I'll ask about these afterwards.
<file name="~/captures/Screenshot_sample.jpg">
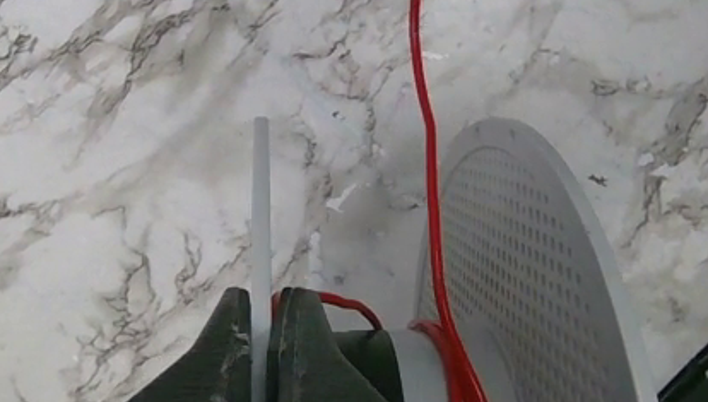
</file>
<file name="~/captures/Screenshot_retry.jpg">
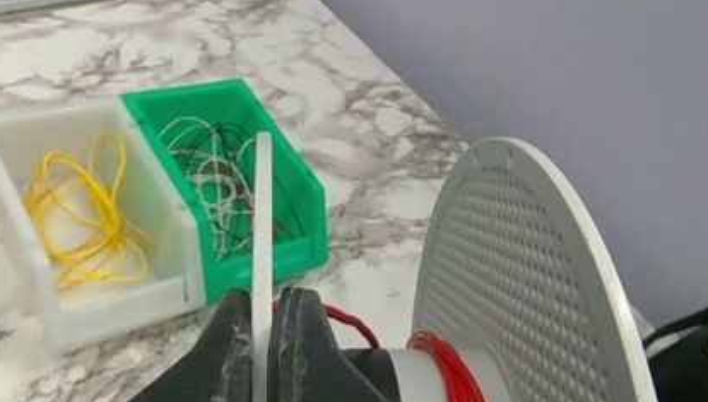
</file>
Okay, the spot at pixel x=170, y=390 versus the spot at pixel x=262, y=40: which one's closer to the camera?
The spot at pixel x=170, y=390.

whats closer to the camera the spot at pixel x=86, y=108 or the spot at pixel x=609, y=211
The spot at pixel x=86, y=108.

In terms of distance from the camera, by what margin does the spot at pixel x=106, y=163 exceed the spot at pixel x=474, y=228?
Approximately 38.7 centimetres.

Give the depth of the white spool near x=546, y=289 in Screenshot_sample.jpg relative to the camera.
Approximately 16.5 centimetres.

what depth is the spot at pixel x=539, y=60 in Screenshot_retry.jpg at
Approximately 83.9 centimetres.

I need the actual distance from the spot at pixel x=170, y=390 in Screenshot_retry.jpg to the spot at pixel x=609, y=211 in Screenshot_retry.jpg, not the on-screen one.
Approximately 80.8 centimetres.

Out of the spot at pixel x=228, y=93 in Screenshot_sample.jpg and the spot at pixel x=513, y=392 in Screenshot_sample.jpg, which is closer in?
The spot at pixel x=513, y=392 in Screenshot_sample.jpg.

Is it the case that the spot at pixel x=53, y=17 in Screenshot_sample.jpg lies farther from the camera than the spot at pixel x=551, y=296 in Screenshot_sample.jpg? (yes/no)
Yes.

